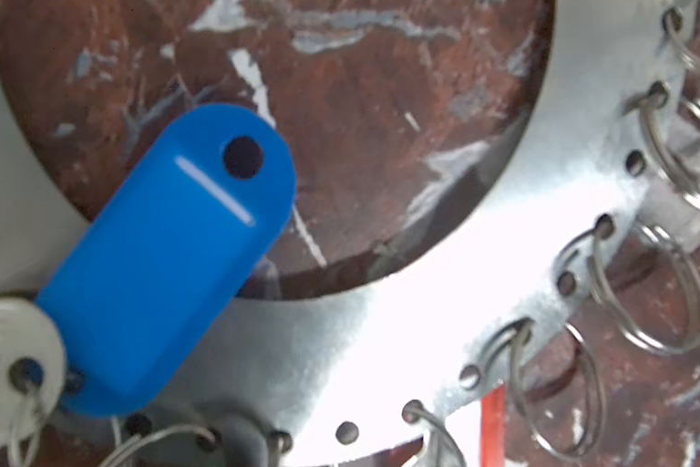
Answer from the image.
[request] Does the blue key have a width above 4 centimetres? True or false?
[reply] False.
[request] Does the blue key have to shift right or left so it's in the horizontal middle of the photo?
[reply] Right.
